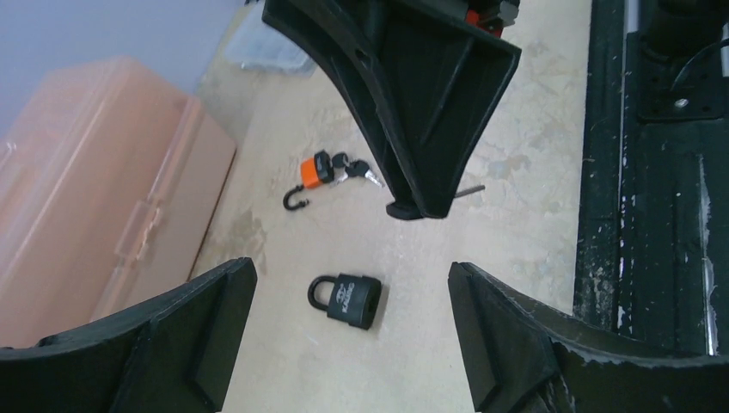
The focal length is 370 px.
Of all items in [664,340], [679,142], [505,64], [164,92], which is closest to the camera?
[505,64]

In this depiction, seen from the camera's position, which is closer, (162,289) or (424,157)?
(424,157)

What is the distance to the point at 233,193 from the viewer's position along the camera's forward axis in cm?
58.4

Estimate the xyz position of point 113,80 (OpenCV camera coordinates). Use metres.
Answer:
(-0.308, -0.155, 0.438)

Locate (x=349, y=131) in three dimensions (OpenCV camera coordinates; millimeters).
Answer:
(-31, -115, 543)

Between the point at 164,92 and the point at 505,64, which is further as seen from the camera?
the point at 164,92

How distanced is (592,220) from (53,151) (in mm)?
595

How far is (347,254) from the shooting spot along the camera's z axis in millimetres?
458

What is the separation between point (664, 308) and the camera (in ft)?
1.027

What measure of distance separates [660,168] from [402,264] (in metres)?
0.277

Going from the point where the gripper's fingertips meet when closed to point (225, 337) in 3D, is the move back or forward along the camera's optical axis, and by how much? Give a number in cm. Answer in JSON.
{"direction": "back", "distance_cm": 3.0}

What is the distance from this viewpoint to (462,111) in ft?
0.530

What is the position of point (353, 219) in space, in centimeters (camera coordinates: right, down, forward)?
(-2.1, 1.3, 47.6)

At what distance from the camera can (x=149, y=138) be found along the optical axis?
47.0cm

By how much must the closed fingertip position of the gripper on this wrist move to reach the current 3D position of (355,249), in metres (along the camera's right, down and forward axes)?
(-0.010, 0.025, 0.309)

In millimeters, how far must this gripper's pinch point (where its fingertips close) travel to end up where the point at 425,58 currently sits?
92

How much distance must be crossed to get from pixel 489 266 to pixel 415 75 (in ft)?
0.925

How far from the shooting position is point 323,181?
50.5 cm

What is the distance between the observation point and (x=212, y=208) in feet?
1.876

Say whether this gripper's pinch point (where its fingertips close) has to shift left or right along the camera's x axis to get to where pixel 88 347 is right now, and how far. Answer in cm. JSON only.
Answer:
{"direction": "left", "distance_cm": 4.1}

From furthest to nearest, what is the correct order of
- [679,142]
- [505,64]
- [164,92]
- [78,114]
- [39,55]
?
[39,55], [164,92], [78,114], [679,142], [505,64]

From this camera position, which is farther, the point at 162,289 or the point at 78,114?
the point at 162,289

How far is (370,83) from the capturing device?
5.86 inches

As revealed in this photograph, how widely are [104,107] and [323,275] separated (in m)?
0.325

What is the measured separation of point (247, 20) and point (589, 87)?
61.1 cm

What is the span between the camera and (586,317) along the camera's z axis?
1.100ft

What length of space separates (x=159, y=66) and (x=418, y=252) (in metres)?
0.612
